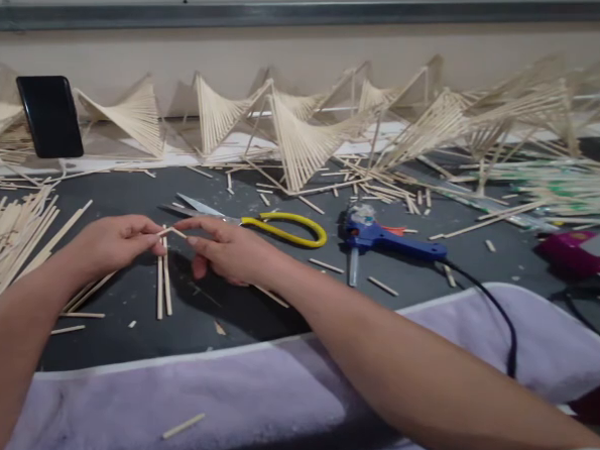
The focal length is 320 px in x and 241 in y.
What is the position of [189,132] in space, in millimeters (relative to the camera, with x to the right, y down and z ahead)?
(-218, -246, 592)

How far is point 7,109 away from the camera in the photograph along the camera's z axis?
40.2 centimetres

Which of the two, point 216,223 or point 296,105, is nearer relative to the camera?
point 216,223

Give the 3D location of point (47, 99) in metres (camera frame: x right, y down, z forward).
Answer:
(-0.372, -0.252, 0.377)

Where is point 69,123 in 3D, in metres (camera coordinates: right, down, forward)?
(-0.353, -0.211, 0.406)

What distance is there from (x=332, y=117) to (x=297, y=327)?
2.122ft

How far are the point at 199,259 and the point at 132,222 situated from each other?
3.53 inches

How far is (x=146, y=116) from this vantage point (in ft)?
1.57

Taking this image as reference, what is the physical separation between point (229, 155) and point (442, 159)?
0.39m

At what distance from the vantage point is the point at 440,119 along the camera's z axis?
0.59m

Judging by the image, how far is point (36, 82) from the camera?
364 millimetres

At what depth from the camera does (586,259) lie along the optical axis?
49.5cm

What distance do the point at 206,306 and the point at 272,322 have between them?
0.226ft

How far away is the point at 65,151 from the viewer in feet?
1.39

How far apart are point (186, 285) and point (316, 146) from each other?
32.3 centimetres

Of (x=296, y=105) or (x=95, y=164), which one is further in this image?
(x=296, y=105)

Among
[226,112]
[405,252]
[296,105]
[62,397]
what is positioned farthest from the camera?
[296,105]

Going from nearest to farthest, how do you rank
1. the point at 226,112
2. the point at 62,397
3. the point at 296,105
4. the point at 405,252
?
the point at 62,397 → the point at 405,252 → the point at 226,112 → the point at 296,105

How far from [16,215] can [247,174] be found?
0.36 m

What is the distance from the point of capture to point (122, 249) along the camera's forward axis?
0.27 m

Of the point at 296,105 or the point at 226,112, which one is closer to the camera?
the point at 226,112

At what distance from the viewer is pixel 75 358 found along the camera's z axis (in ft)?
0.83

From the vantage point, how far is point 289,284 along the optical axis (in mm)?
296
